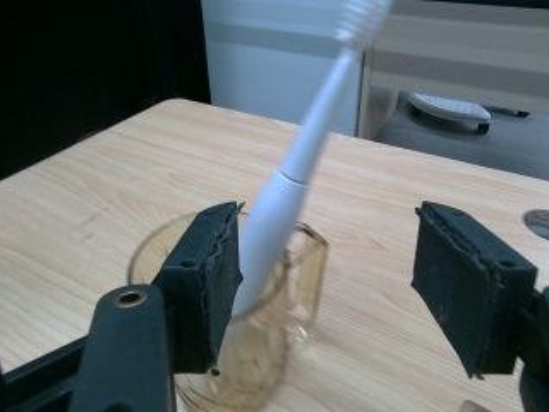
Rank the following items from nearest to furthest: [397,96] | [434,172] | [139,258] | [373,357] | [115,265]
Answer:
1. [139,258]
2. [373,357]
3. [115,265]
4. [434,172]
5. [397,96]

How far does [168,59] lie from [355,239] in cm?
127.6

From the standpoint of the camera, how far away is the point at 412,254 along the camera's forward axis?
0.317 m

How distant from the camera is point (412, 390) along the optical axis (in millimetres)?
225

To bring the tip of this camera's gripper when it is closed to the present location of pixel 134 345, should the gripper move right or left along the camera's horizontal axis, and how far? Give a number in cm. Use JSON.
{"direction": "left", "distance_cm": 3.6}

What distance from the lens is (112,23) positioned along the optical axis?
133.2 cm

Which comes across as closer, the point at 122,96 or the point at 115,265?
the point at 115,265

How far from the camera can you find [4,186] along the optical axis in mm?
423

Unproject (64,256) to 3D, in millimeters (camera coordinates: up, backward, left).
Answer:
(-44, -332, 181)

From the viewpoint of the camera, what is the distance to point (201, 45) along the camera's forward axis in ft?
4.695

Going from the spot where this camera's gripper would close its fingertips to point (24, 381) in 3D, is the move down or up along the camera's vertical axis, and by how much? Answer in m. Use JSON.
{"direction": "down", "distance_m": 0.022}

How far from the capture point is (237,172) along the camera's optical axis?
433 millimetres

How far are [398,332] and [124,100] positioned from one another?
1495 mm

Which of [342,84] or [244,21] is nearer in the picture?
[342,84]

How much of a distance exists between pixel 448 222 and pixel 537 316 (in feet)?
0.095

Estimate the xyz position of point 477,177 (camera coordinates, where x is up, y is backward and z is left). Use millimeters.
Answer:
(32, -408, -230)

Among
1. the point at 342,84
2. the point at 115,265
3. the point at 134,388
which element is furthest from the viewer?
the point at 115,265

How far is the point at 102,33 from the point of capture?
4.325ft

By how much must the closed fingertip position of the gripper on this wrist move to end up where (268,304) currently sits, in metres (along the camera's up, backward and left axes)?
(-0.037, -0.051, 0.018)

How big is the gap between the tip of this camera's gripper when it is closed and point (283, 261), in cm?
7.0

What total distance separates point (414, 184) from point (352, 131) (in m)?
1.168

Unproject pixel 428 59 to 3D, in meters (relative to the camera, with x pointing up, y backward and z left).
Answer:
(0.507, -1.254, -0.531)

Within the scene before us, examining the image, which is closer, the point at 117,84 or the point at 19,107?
the point at 19,107

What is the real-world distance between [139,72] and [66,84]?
27.8cm

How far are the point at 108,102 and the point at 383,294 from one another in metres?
1.435

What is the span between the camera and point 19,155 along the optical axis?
125.6 cm

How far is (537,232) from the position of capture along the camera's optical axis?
1.096 ft
